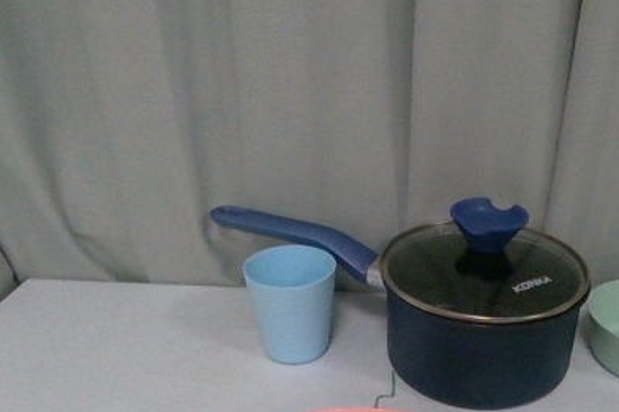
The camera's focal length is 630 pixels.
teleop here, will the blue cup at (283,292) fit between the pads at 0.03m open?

no

